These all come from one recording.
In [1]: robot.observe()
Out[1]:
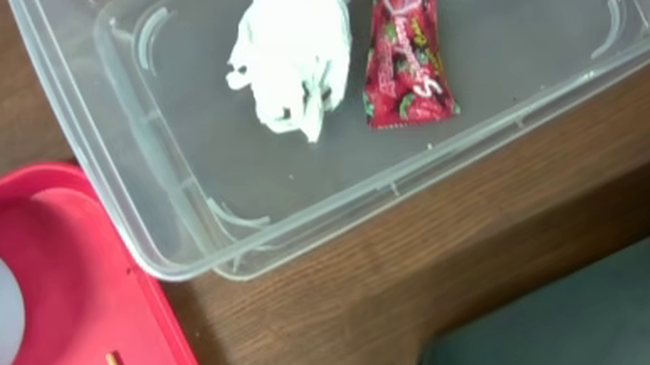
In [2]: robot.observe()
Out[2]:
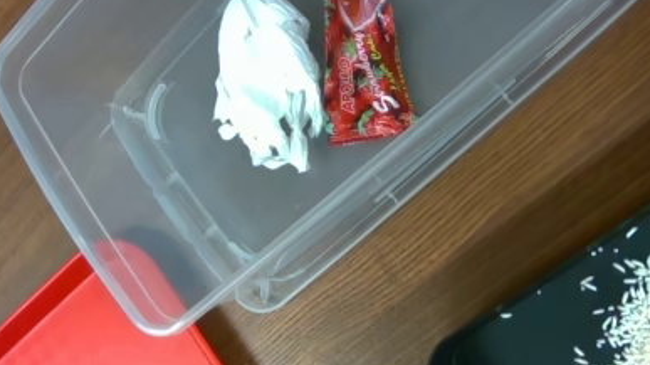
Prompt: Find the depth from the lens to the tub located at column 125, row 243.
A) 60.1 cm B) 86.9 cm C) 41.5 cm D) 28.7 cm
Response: D)

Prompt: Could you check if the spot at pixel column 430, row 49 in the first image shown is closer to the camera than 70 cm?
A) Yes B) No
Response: A)

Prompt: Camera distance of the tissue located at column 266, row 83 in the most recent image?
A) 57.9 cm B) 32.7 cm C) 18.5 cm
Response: B)

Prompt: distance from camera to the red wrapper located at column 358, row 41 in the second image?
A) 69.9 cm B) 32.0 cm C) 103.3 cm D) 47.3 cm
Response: B)

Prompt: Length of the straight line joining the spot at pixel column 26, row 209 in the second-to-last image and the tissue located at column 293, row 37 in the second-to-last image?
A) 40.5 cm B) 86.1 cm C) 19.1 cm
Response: C)

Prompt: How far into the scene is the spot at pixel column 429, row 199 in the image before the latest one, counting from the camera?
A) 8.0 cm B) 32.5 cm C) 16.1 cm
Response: B)

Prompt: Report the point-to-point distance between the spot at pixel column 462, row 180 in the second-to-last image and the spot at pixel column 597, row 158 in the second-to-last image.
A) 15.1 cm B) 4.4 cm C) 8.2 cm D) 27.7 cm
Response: C)

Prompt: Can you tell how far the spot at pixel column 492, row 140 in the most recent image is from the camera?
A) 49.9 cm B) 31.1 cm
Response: B)

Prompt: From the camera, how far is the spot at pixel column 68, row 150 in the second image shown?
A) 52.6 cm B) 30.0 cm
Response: B)

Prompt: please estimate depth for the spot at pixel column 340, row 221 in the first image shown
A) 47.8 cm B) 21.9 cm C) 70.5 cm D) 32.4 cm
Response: D)

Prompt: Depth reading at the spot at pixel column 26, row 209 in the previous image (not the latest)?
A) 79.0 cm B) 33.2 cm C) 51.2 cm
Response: B)

